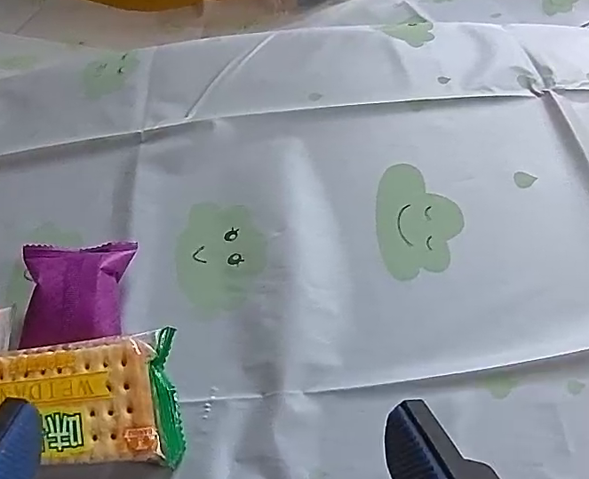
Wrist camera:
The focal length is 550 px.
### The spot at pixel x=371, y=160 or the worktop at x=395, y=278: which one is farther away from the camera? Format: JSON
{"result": "spot at pixel x=371, y=160"}

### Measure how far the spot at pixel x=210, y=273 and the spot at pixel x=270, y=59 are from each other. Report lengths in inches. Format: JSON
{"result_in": 7}

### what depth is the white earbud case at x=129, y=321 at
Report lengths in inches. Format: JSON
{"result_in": null}

